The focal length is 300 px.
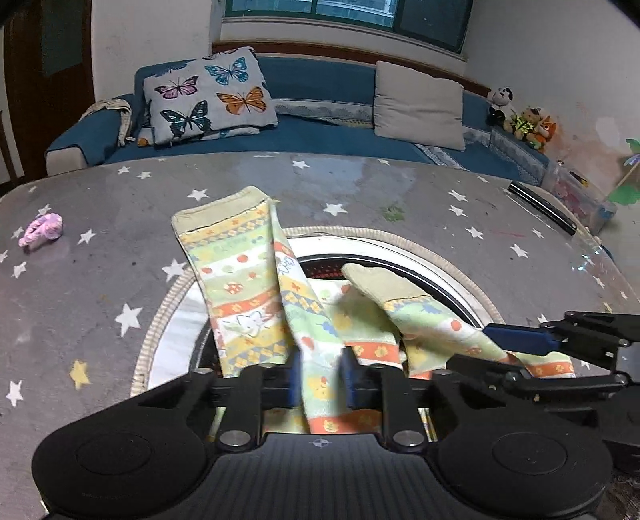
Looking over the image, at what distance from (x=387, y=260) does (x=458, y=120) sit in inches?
68.56

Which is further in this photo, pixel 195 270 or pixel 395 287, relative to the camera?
pixel 195 270

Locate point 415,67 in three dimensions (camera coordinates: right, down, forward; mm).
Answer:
(690, -1611, 1739)

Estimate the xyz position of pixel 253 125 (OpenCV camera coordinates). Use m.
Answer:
(-0.324, -0.719, 1.223)

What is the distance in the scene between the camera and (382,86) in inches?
54.75

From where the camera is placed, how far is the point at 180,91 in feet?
3.470

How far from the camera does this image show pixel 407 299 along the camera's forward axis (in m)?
0.174

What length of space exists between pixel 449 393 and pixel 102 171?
492mm

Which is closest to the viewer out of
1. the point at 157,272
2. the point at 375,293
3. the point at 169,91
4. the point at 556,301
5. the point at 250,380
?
the point at 250,380

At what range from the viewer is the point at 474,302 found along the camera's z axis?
25.4 cm

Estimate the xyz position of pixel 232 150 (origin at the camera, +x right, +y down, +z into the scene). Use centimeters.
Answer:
(-37.6, -54.0, 110.8)

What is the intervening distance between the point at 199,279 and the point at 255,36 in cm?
223.5

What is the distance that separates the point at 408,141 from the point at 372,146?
0.303 metres

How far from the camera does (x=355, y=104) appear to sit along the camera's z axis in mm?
1484

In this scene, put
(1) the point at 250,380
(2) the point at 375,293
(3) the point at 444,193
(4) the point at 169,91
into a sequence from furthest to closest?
(4) the point at 169,91
(3) the point at 444,193
(2) the point at 375,293
(1) the point at 250,380

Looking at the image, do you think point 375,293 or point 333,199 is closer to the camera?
point 375,293

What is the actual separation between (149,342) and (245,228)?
5.33 inches

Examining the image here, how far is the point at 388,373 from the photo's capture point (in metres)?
0.099

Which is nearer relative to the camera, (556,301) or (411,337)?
(411,337)

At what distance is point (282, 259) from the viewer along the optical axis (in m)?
0.208

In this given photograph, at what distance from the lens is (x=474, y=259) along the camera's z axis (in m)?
0.298

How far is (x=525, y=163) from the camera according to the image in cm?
138.5

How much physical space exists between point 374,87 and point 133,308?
5.683ft
